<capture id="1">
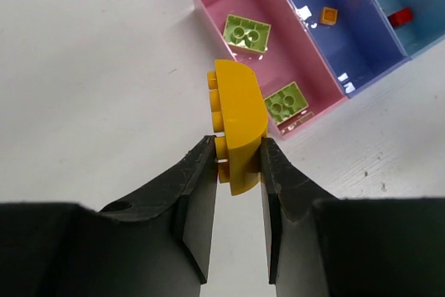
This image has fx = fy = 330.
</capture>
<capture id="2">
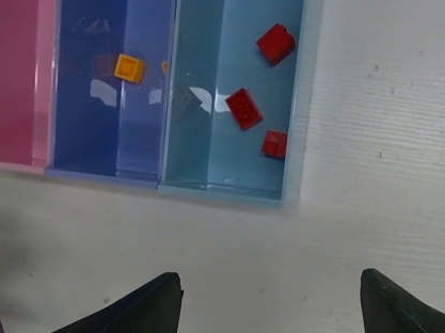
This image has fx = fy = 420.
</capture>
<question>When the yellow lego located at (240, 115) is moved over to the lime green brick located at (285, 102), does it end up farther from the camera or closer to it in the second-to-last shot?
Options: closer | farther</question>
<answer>farther</answer>
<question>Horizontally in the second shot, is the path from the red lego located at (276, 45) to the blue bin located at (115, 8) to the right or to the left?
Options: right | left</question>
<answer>left</answer>
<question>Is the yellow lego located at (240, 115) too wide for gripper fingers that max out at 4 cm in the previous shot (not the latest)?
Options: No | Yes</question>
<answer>No</answer>
